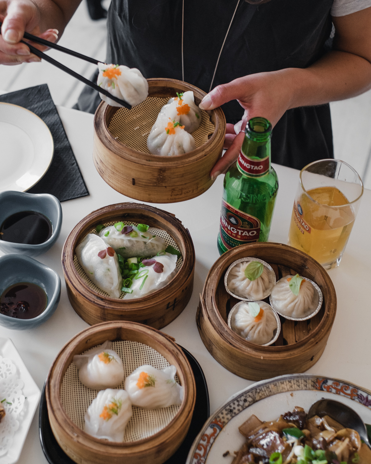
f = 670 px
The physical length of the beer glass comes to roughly 0.127 m.
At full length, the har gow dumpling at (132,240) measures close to 0.086 m.
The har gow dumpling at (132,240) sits 0.838 m from the camera.
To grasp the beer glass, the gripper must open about 0.078 m.
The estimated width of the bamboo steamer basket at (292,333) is 0.164 m.
